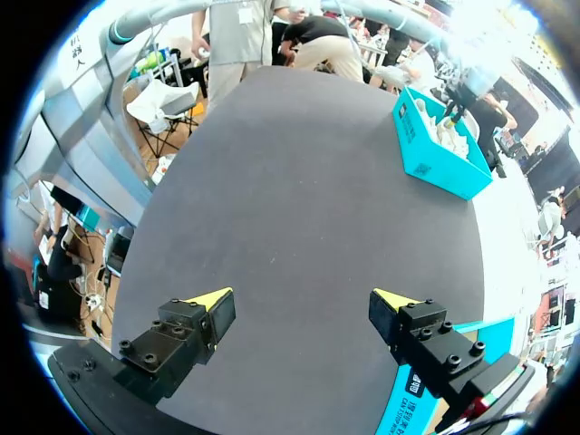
Question: Judge whether pixel x=191, y=268 lies more than 70 cm away from the camera.
Answer: Nope

Question: Taking depth into account, what's the distance between pixel x=359, y=96 and pixel x=155, y=185, in centimetres?
Answer: Approximately 99.9 cm

Question: How far away does pixel x=227, y=174 sit from the point where this was shot, in centimetres?
Answer: Approximately 41.3 cm

Question: Give me the range from the camera to pixel x=342, y=280. Report lengths in centimetres.
Answer: Approximately 34.4 cm

